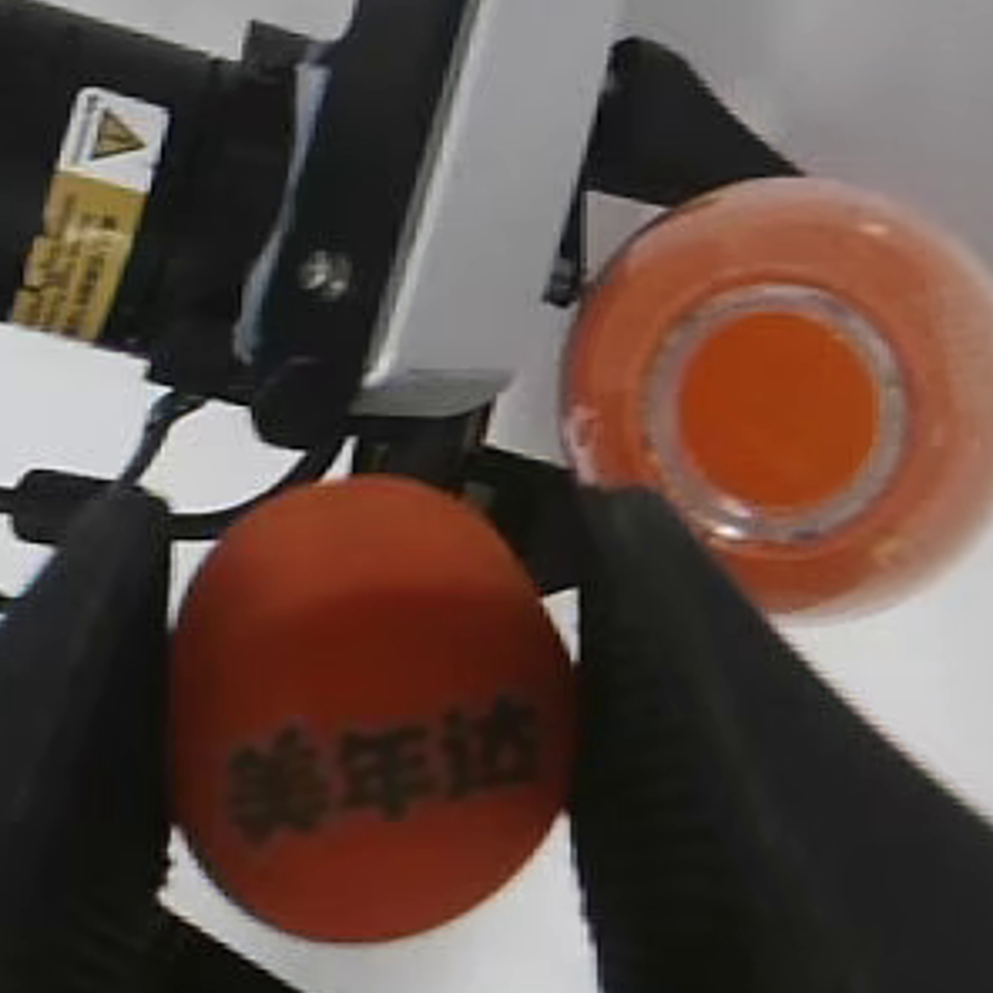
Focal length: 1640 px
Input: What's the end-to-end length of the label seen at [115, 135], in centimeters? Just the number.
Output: 4.3
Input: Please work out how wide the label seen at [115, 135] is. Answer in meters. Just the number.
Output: 0.015
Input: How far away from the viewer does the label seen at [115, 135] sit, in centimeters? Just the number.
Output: 27.0
